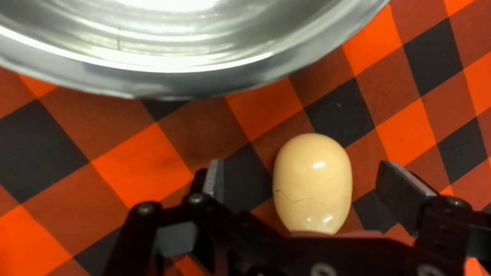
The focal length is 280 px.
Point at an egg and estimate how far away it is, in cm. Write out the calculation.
Pixel: (313, 183)
Opposite edges: (272, 185), (352, 185)
Size in the image = 352 - 272 = 80 px
Real size ~ 4.3 cm
Depth = focal length * real size / size in the image = 280 * 4.3 / 80 = 15.1 cm
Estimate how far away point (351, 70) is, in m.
0.181
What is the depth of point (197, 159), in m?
0.166
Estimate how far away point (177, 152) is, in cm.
16.3
